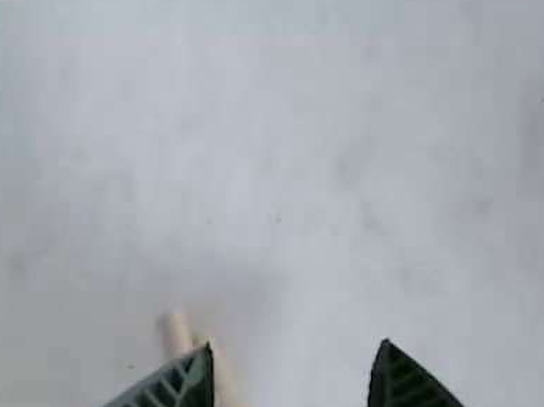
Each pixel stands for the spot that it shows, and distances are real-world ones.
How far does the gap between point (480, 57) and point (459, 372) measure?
0.078 m

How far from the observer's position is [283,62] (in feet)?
0.544

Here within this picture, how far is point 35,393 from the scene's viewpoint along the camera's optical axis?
0.512 ft

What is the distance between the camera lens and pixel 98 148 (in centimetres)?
16.4

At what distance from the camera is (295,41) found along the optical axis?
0.167m

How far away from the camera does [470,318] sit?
0.508 feet

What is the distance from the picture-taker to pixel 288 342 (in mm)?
155

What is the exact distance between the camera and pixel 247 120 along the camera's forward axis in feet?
0.538

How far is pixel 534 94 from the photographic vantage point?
16.1cm

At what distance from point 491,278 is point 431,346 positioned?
0.022 metres

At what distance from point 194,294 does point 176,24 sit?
71 millimetres

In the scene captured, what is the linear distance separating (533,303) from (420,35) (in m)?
0.071

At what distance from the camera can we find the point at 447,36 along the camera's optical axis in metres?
0.164

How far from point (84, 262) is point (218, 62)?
2.46 inches

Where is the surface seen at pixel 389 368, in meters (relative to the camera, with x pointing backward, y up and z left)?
(-0.122, -0.032, -0.023)

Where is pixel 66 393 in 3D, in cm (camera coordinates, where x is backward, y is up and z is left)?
(-15.6, -4.8, 5.2)

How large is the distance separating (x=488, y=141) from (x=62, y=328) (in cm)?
11.6

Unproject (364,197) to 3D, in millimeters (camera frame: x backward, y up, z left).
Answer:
(-160, 1, -23)
